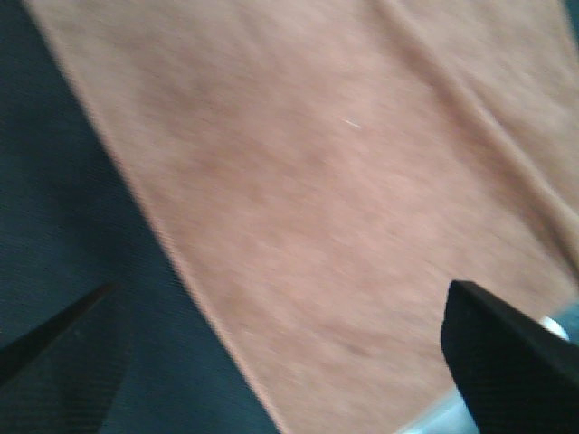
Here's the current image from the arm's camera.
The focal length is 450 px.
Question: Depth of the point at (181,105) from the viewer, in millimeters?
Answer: 253 millimeters

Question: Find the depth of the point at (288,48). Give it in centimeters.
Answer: 26.6 centimeters

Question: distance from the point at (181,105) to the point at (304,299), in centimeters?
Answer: 14.0 centimeters

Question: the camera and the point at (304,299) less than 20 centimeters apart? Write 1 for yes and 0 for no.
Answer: 0

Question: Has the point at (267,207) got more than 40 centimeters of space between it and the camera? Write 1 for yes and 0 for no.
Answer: 0

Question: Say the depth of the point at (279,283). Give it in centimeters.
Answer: 27.8 centimeters

